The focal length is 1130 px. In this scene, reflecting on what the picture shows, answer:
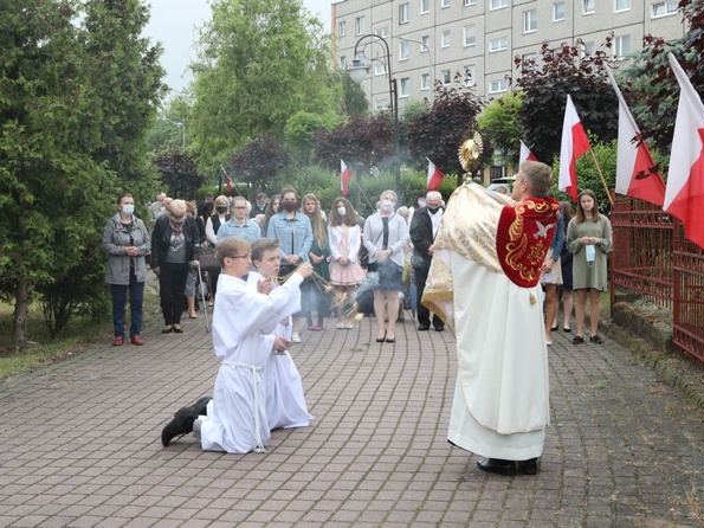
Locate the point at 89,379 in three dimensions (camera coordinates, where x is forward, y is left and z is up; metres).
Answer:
(11.52, 2.69, -1.18)

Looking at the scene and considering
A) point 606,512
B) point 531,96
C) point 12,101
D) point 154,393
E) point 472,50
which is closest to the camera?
point 606,512

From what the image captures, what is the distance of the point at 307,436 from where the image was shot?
8661 millimetres

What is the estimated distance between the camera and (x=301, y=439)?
28.0 ft

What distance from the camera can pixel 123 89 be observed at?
652 inches

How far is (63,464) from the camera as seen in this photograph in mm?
7787

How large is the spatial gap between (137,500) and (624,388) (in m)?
5.31

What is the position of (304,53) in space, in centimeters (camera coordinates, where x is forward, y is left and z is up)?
(6504, 273, 1213)

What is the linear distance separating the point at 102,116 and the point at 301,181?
115 ft

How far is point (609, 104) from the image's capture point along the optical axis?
2278 centimetres

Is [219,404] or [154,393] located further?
[154,393]

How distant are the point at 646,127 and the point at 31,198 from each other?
7.09 m

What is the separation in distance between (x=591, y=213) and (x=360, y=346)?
10.8ft

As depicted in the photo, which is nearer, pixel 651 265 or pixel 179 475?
pixel 179 475

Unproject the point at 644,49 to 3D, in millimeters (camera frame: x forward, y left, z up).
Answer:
(13704, -3544, 2604)

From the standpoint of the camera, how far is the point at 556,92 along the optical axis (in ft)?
72.0

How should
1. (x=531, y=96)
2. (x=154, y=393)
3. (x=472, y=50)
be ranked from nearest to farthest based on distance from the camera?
(x=154, y=393) < (x=531, y=96) < (x=472, y=50)

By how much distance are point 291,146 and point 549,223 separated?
48.4 metres

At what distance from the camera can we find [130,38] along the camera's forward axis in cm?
1656

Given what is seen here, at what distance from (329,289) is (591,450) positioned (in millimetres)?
8165

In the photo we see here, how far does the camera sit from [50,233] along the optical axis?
13539 mm

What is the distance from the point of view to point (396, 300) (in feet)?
48.1
